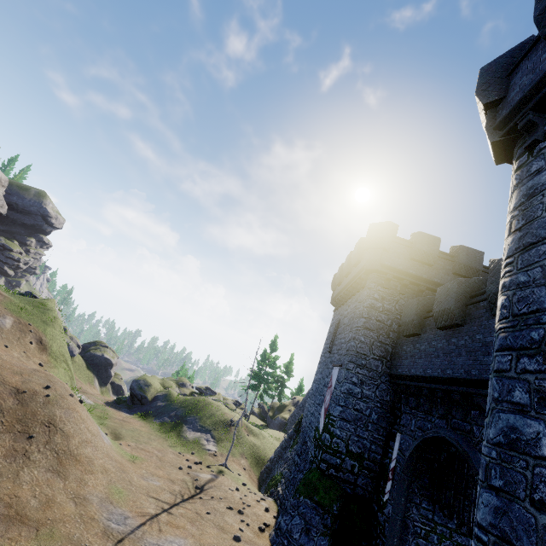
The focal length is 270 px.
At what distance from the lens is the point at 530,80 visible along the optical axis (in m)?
6.58

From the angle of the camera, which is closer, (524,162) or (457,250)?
(524,162)

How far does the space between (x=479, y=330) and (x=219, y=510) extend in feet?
45.6

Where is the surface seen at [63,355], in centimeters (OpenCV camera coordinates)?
(-1561, 613, 2034)

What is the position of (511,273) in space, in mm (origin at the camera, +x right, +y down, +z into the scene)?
(4923, 9, 5637)

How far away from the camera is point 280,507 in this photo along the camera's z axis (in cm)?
1522

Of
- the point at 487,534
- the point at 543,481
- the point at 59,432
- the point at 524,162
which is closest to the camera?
the point at 543,481

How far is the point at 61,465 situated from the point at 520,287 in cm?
1584

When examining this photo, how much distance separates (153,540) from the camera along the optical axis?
30.7ft

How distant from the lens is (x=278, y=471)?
1919 centimetres

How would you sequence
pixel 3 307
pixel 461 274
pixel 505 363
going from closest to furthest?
pixel 505 363 < pixel 461 274 < pixel 3 307

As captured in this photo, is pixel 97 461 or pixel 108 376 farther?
pixel 108 376

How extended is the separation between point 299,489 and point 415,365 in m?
8.03

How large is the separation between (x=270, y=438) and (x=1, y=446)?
81.2 ft

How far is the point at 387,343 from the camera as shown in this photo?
605 inches

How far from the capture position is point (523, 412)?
4344 millimetres

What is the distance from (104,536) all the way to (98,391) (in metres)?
38.4

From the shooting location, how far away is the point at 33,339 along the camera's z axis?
1847cm

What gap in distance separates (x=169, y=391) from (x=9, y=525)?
22889 millimetres

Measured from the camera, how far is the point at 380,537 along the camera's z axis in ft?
37.3

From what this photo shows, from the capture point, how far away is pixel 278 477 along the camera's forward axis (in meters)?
18.2

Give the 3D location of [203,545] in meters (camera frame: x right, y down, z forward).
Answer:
(-2.51, 9.84, 9.86)

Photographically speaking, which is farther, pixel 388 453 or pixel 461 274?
pixel 461 274
